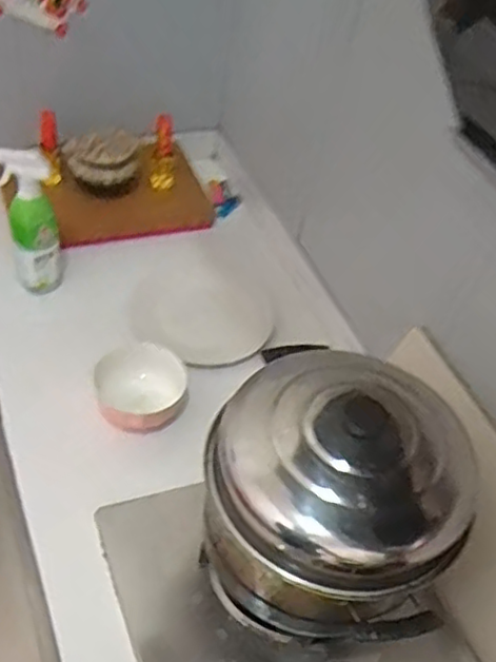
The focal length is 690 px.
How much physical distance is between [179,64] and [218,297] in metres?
0.468

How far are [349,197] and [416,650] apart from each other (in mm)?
696

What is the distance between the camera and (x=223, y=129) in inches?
57.67

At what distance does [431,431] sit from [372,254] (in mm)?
461

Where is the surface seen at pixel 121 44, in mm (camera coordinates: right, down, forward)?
(-225, -489, 1283)

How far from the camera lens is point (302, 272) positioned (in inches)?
45.72

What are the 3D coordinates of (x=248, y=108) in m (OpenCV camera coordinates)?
(-0.005, -0.418, 1.417)

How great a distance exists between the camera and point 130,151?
125.2cm

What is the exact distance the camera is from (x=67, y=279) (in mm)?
1192

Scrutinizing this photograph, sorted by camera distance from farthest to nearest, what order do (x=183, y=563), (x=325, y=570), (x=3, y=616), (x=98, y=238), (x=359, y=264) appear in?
1. (x=3, y=616)
2. (x=98, y=238)
3. (x=359, y=264)
4. (x=183, y=563)
5. (x=325, y=570)

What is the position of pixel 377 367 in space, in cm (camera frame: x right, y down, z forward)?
(13.1, 4.0, 71.8)

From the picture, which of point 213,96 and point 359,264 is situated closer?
point 359,264

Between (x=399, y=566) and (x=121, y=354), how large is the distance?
1.713 ft

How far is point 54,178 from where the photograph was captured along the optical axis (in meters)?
1.262

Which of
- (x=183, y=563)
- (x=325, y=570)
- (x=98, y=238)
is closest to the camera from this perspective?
(x=325, y=570)

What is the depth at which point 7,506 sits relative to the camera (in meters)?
1.606

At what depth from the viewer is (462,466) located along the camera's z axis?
67.0 cm

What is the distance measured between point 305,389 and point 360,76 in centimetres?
55.8

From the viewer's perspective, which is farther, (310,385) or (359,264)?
(359,264)

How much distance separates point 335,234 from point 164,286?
0.297 meters

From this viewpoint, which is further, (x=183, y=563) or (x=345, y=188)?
(x=345, y=188)

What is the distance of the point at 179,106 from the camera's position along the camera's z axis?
4.628 feet

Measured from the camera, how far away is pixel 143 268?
123.3 cm
